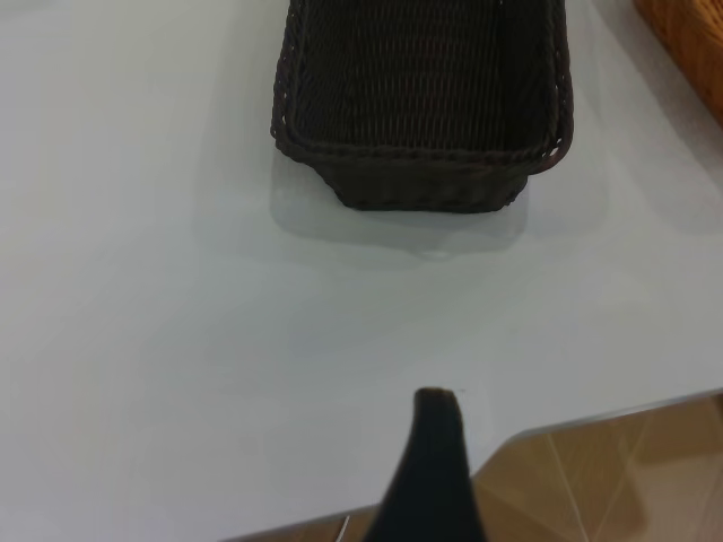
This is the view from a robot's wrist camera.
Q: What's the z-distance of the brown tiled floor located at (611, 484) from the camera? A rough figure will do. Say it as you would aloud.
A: One thousand three hundred twenty-five millimetres.
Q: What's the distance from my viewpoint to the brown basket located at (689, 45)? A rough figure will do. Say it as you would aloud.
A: Five hundred seventy-three millimetres.
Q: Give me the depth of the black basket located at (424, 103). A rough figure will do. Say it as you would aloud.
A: Five hundred ninety-four millimetres.
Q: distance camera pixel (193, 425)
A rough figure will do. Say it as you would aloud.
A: Four hundred seventy-six millimetres.
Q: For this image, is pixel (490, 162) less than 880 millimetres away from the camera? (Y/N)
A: Y.
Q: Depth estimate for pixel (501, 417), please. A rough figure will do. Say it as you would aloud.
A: Four hundred eighty-two millimetres.
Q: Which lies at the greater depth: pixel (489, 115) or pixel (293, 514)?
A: Pixel (489, 115).
